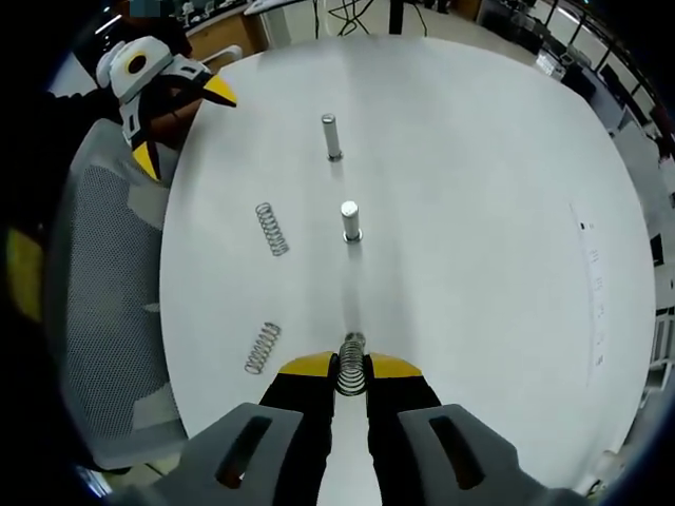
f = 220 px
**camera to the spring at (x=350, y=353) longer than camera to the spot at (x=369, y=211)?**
No.

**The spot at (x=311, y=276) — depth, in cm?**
Somewhere near 19.5 cm.

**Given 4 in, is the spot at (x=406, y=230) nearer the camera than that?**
No.

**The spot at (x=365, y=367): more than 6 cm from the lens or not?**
Yes.

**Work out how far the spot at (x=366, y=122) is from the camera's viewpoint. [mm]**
Around 230 mm.

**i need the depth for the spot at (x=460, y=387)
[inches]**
About 6.4 in.

